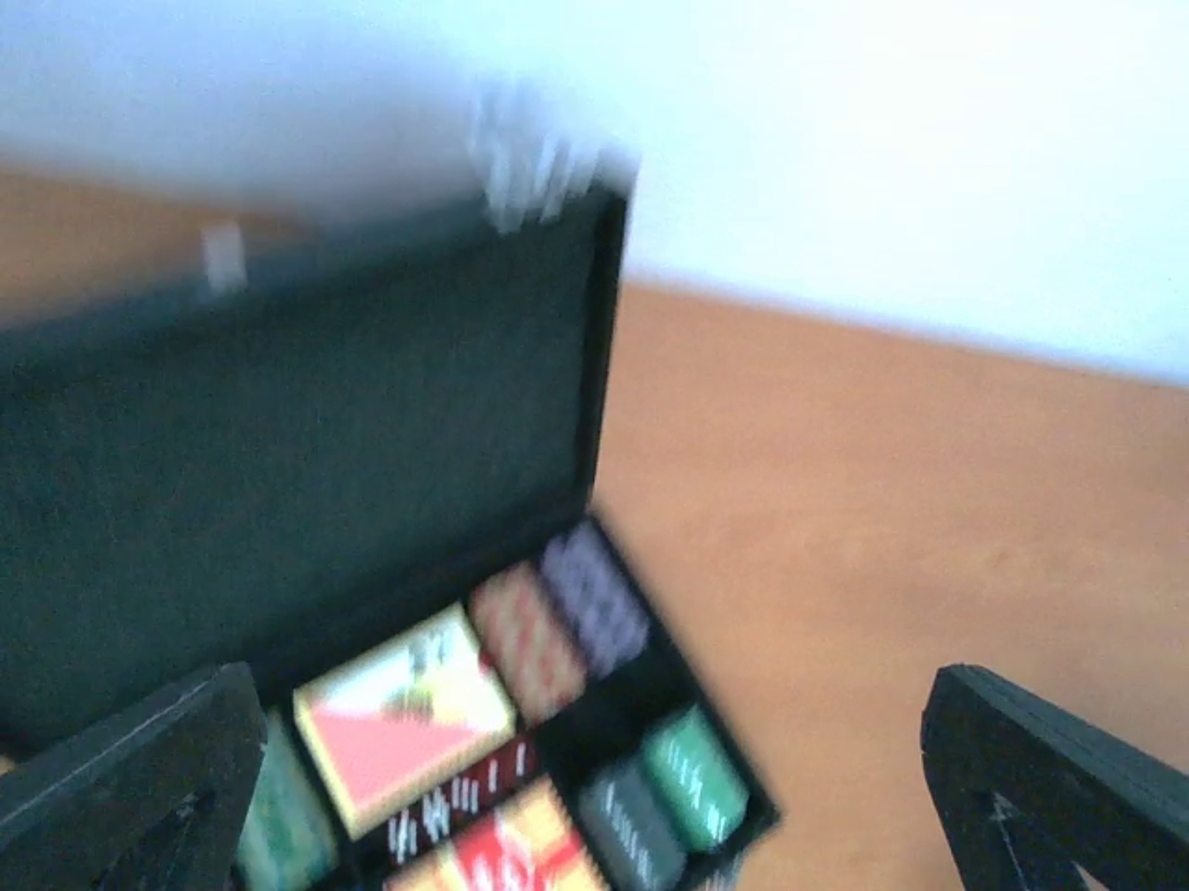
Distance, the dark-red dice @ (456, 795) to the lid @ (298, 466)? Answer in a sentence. The segment joining the dark-red dice @ (456, 795) and the lid @ (298, 466) has a length of 0.186 m.
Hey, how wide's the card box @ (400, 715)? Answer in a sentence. Width-wise, the card box @ (400, 715) comes in at 0.095 m.
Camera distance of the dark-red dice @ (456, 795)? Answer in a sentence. The camera is separated from the dark-red dice @ (456, 795) by 0.351 m.
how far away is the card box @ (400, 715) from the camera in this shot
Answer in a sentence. The range from the camera to the card box @ (400, 715) is 0.358 m.
